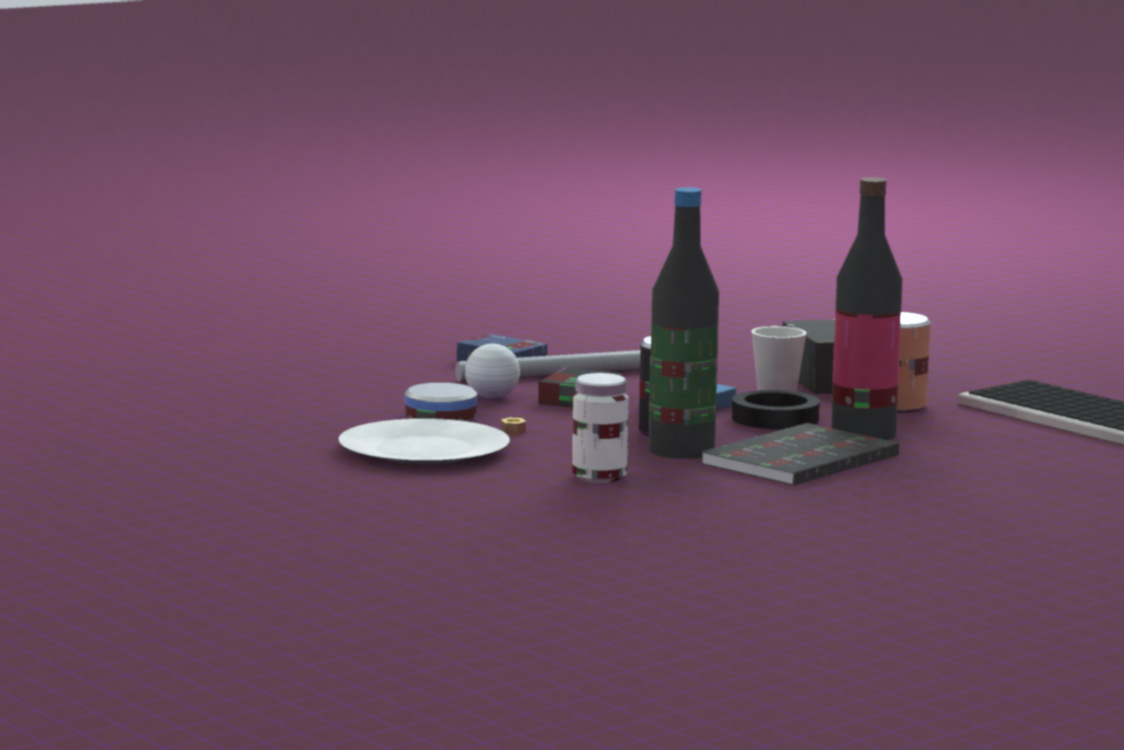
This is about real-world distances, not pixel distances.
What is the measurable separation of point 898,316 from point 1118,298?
975mm

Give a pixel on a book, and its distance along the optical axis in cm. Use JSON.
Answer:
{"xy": [800, 453], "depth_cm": 340.3}

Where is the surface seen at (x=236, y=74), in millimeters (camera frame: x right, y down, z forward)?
(-724, -669, 6762)

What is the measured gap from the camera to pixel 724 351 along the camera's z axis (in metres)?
3.991

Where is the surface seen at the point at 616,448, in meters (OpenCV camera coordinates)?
(0.060, 0.080, 3.311)

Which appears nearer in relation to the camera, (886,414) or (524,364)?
(886,414)

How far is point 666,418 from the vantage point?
3425 millimetres

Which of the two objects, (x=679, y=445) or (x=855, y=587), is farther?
(x=679, y=445)

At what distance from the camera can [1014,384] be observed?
375.2 cm

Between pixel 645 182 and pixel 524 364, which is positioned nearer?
pixel 524 364

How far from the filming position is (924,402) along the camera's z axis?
3.677m

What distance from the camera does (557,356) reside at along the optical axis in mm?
3826

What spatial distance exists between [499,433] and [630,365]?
0.418 metres

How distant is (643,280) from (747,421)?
2.973 ft

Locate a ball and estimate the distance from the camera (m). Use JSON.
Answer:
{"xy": [492, 371], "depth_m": 3.669}

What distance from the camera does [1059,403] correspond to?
11.984 feet

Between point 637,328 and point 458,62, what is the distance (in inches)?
118.09

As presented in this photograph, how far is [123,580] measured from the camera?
293.0cm

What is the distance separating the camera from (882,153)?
5.744m
